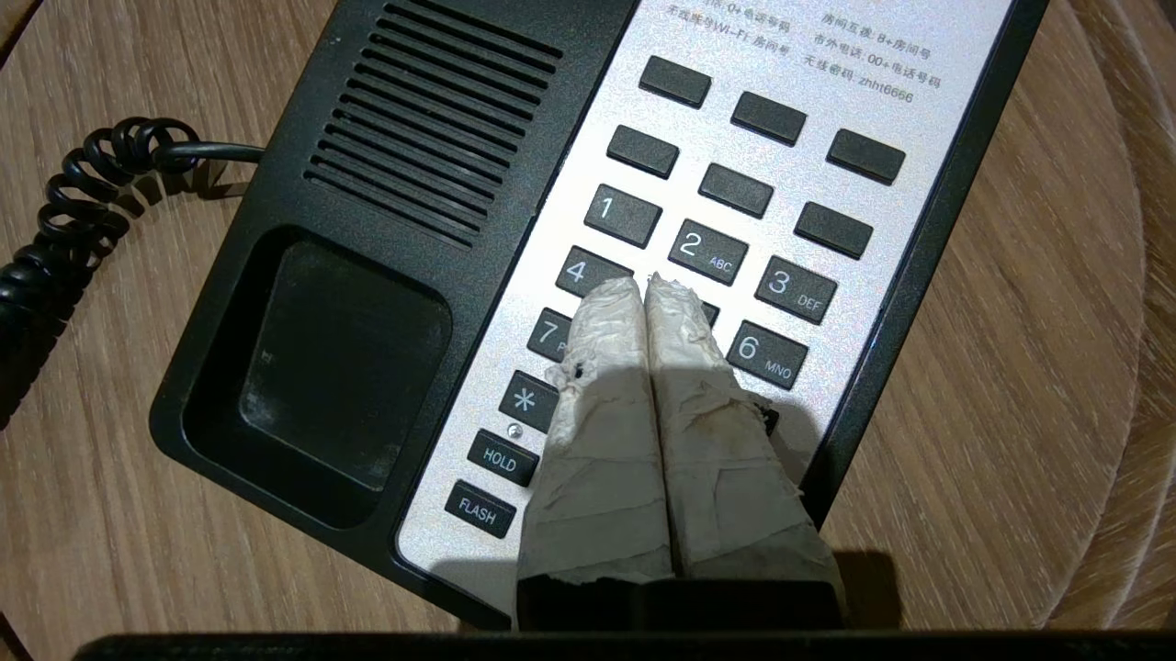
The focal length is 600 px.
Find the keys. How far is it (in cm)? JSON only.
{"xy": [706, 252], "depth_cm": 12.5}
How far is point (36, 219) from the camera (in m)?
0.194
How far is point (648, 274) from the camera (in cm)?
12.8
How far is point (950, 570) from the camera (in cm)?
15.5
